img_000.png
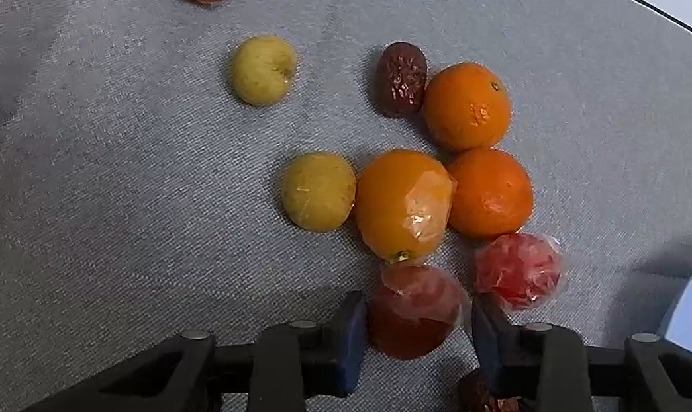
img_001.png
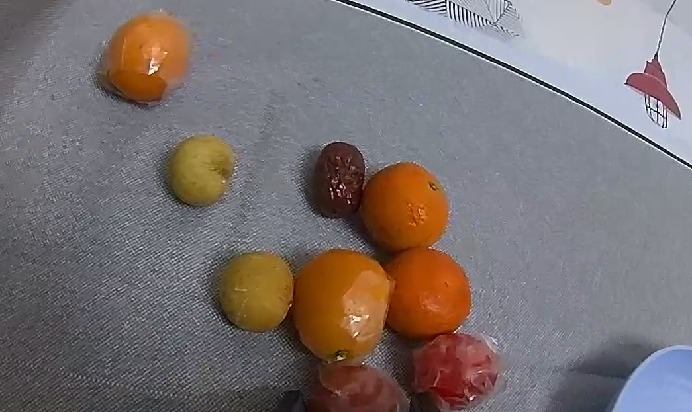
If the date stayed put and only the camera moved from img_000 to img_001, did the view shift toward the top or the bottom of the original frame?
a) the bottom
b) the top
b
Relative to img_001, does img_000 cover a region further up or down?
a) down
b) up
a
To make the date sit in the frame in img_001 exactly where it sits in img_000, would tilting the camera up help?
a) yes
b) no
b
